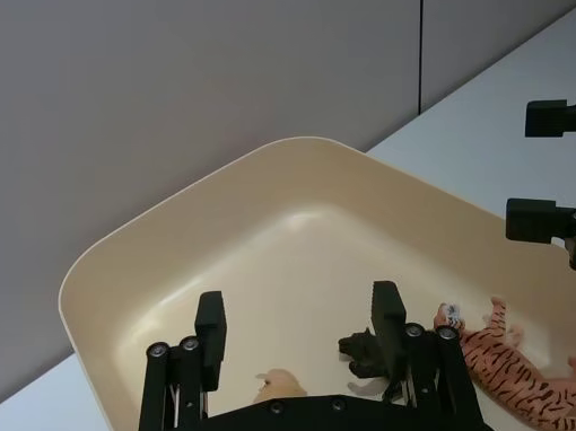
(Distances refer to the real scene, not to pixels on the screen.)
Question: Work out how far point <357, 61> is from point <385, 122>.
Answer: 0.098 m

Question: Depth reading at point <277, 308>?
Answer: 0.331 m

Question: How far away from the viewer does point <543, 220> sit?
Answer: 0.190 m

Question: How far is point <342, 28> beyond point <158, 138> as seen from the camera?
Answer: 0.080 m

